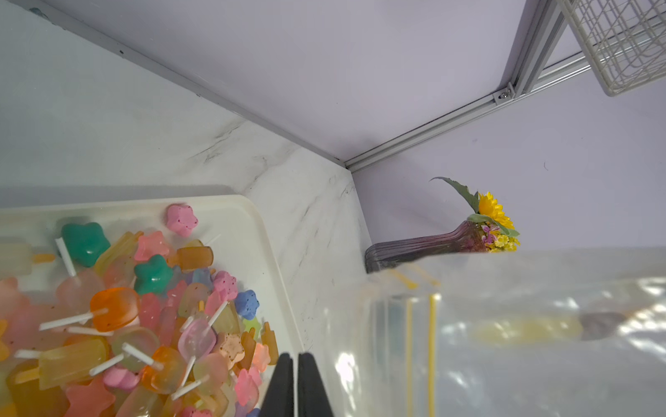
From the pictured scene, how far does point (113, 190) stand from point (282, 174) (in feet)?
0.78

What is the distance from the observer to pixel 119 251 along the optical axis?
0.15 m

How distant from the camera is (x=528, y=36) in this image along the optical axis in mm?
473

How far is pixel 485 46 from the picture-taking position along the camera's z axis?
47.5 centimetres

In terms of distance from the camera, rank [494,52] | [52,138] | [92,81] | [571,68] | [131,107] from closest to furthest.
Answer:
1. [52,138]
2. [92,81]
3. [131,107]
4. [494,52]
5. [571,68]

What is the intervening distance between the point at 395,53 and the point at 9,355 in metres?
0.46

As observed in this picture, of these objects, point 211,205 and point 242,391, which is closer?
point 242,391

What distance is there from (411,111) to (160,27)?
491 mm

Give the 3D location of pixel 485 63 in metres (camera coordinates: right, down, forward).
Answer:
(0.262, -0.235, 0.528)

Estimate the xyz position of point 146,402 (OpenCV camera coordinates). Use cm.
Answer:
(-9.6, 9.3, 13.3)

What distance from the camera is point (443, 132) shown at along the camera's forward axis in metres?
0.71

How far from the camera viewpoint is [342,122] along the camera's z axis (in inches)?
22.02

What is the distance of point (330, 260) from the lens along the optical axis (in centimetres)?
45.7

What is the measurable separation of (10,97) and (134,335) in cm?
14.2

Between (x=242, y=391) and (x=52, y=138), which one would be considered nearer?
(x=52, y=138)

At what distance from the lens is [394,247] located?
607mm

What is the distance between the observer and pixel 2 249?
11.4 cm
